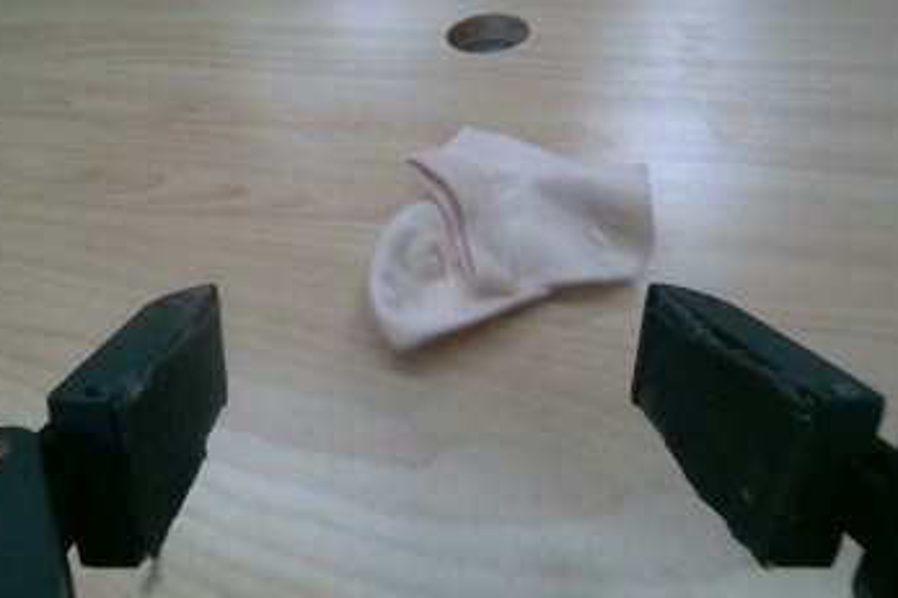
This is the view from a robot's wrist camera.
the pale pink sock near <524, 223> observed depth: 22.2 cm
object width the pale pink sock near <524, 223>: 11.1 cm
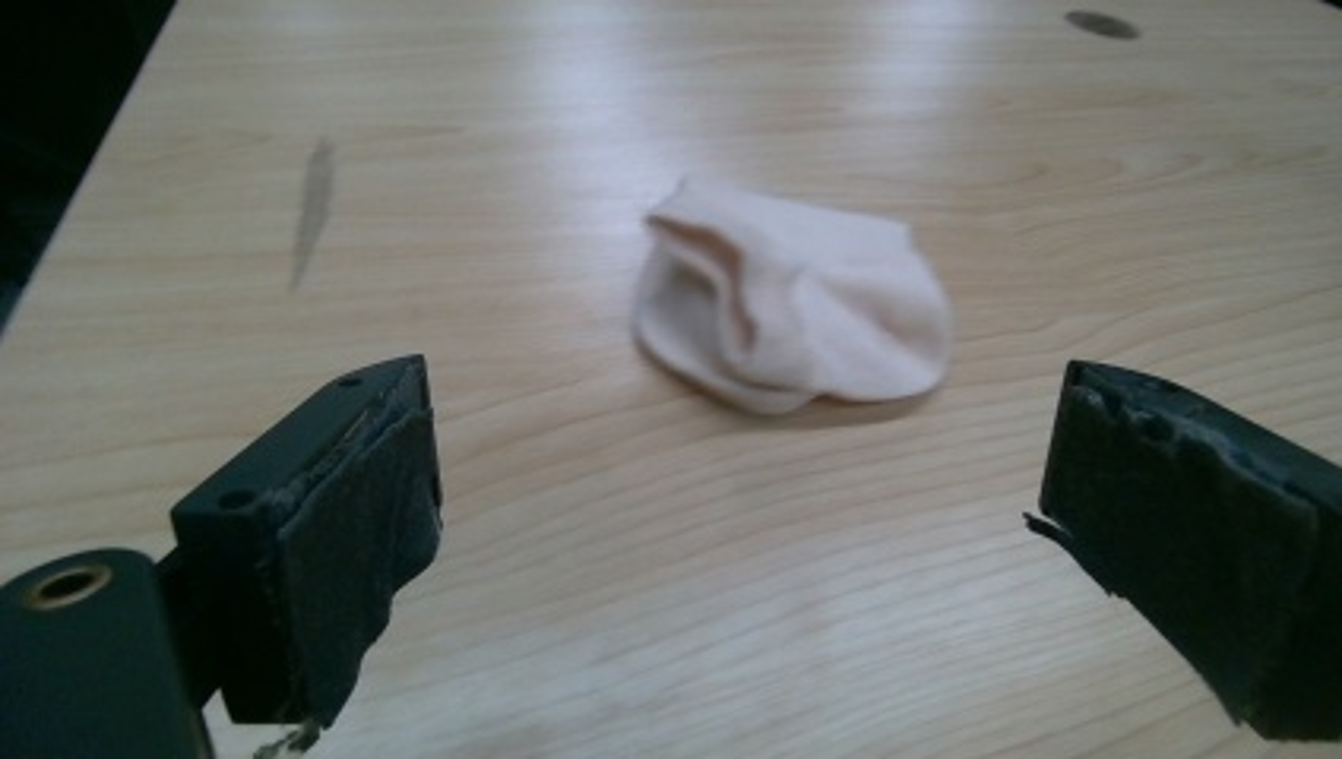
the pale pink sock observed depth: 18.8 cm
